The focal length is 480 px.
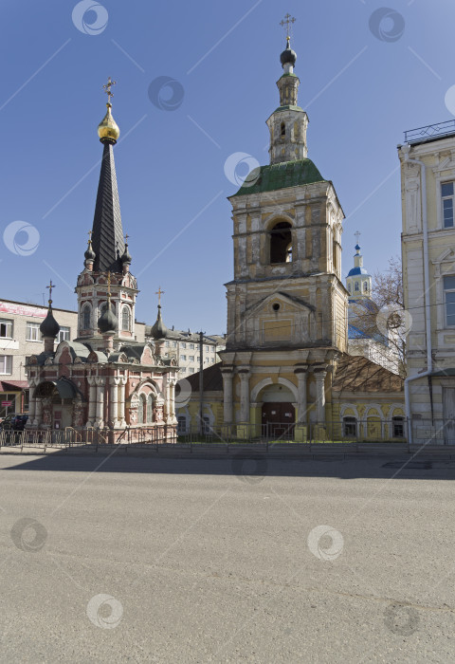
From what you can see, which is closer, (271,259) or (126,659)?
(126,659)

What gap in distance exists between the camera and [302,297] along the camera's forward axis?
27578 mm

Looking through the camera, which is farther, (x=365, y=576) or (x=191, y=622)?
(x=365, y=576)

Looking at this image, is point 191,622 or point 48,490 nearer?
point 191,622

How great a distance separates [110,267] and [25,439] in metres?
11.3

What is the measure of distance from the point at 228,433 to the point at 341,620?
2102cm

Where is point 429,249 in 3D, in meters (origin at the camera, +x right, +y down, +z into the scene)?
(8.41, -3.41, 20.06)

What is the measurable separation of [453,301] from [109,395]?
652 inches

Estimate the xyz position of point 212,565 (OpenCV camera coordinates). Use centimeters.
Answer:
(-20, 316, 653)

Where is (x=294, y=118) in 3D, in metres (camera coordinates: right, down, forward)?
(4.28, -13.68, 30.91)

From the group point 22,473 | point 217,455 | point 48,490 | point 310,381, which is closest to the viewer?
point 48,490

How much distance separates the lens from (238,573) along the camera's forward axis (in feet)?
20.5

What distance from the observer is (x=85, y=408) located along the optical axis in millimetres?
24891

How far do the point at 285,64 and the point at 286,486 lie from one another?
30260 mm

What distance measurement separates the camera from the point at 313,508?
9555 mm

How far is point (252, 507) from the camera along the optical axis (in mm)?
9789

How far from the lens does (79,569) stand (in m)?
6.49

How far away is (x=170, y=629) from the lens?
193 inches

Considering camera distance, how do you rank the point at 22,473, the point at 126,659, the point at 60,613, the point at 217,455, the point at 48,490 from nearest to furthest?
the point at 126,659 → the point at 60,613 → the point at 48,490 → the point at 22,473 → the point at 217,455

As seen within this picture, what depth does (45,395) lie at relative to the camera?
26.0 metres

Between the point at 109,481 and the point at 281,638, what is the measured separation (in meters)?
9.62

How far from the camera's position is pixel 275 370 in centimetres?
2714

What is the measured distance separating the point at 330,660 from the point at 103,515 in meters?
6.00
